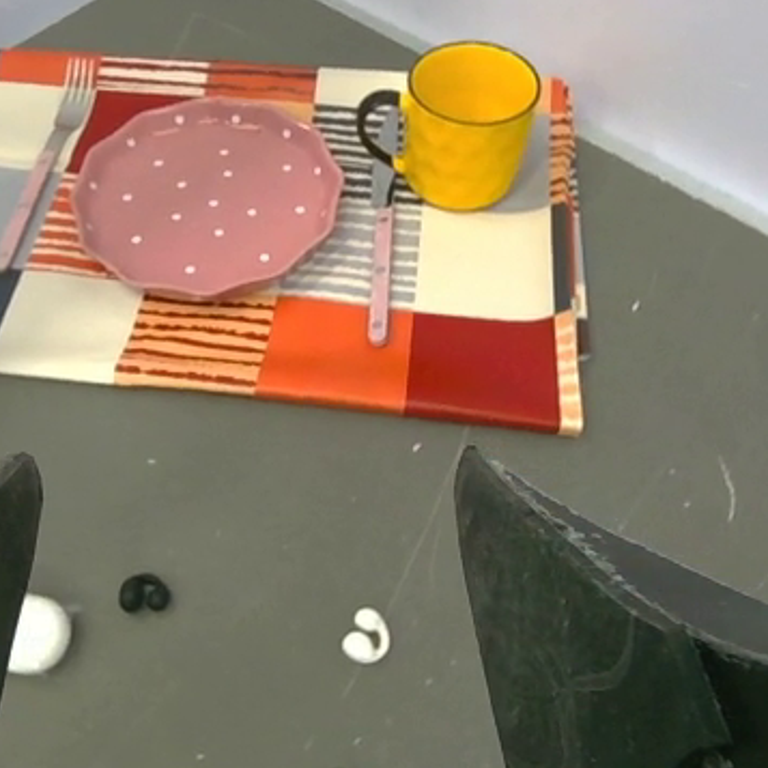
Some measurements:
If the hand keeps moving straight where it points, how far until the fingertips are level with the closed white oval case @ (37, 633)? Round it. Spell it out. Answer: nine centimetres
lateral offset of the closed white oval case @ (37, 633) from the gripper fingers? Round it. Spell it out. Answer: left by twelve centimetres
